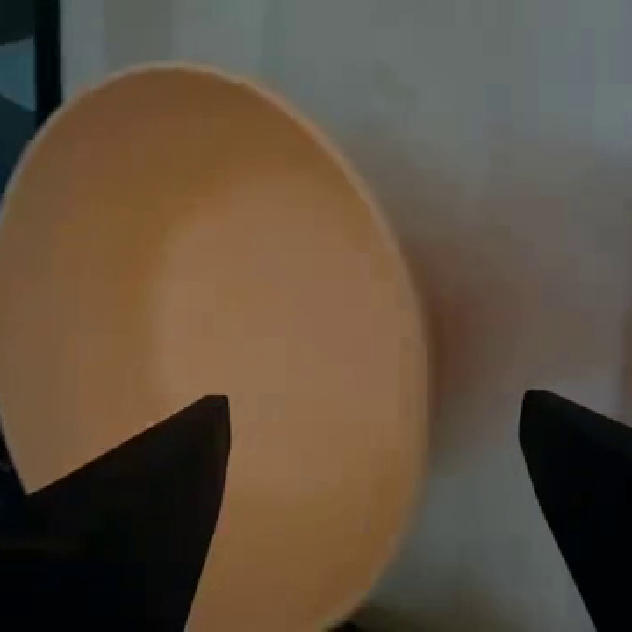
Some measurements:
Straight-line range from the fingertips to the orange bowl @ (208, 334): 12 cm.
